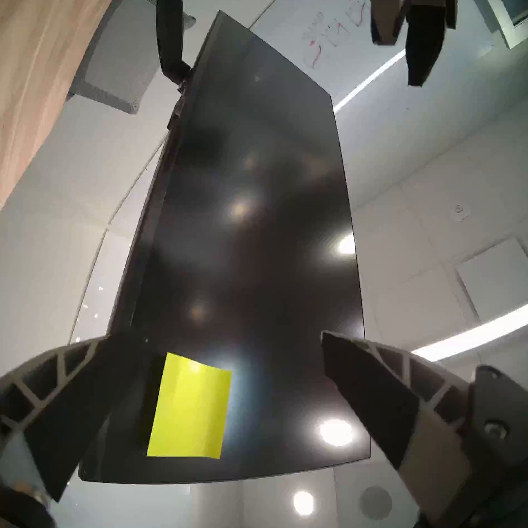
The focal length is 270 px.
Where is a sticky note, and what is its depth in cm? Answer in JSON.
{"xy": [189, 407], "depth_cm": 21.5}
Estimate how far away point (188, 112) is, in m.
0.347
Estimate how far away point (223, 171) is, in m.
0.346
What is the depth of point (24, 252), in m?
2.133
